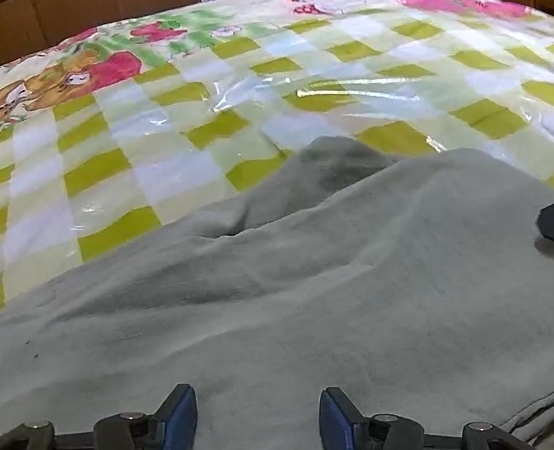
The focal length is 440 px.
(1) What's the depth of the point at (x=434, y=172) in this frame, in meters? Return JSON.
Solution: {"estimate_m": 0.247}
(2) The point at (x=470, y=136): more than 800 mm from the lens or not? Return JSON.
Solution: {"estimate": false}
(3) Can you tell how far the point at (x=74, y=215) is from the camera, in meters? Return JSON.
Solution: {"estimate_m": 0.288}
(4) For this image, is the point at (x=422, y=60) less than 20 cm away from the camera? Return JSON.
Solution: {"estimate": false}
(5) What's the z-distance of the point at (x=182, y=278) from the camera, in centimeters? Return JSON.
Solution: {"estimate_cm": 19.4}
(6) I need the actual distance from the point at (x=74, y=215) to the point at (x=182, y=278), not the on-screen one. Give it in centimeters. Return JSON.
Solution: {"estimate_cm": 14.3}
